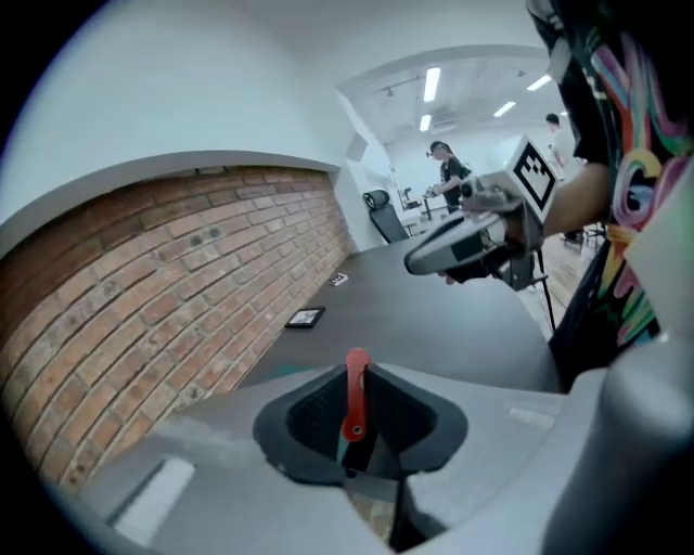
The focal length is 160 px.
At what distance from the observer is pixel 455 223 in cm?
17.7

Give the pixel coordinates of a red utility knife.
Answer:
(355,394)

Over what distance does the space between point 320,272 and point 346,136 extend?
0.977 metres

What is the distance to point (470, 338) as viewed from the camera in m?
0.306

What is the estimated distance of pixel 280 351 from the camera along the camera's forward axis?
1.646 ft

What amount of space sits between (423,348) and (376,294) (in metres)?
0.301

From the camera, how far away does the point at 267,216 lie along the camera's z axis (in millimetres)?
628

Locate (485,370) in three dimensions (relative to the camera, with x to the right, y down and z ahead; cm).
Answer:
(25.9, 17.0, 23.3)

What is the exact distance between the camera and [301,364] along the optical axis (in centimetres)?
42.5

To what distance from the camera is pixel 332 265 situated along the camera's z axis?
1.012 meters

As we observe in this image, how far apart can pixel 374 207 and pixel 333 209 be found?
32.1cm

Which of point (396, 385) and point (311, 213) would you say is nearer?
point (396, 385)

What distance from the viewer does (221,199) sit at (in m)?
0.449

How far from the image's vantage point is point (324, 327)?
54.1 centimetres

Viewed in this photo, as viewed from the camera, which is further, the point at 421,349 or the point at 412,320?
the point at 412,320

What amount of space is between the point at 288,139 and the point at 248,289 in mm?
699

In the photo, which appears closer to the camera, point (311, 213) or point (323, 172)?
point (311, 213)

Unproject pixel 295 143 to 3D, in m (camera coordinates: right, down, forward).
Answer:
(-0.260, -0.670, 0.631)
